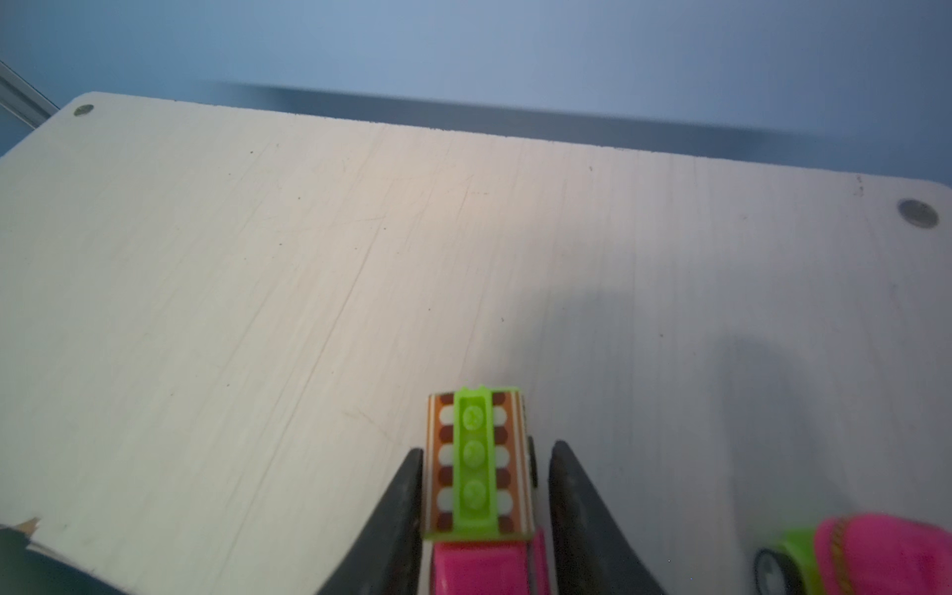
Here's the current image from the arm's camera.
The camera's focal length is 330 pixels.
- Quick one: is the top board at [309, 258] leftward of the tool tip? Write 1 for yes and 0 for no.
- 1
